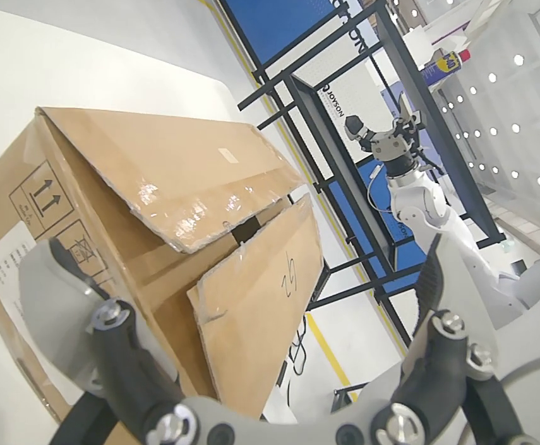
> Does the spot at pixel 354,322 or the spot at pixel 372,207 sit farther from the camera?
The spot at pixel 354,322 is the more distant one.
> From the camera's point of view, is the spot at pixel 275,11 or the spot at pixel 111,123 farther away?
Probably the spot at pixel 275,11.
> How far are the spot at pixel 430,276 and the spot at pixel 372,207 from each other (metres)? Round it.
About 1.3 meters, straight-line.
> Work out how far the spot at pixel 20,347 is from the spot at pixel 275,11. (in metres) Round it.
Straight line: 3.6 meters.
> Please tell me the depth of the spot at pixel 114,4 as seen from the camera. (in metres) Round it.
It's roughly 1.7 meters from the lens.
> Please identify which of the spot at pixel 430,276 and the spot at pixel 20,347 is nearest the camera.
The spot at pixel 430,276 is nearer.
